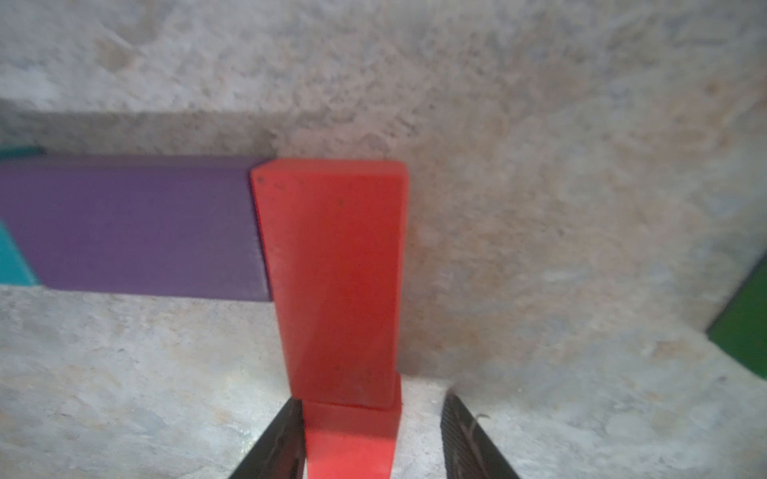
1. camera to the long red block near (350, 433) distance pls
8.5 centimetres
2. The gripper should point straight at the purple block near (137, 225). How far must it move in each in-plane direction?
left: 5.1 centimetres, then up: 6.7 centimetres
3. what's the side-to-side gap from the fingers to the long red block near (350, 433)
left: 0.8 centimetres
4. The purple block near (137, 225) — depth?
5.8 centimetres
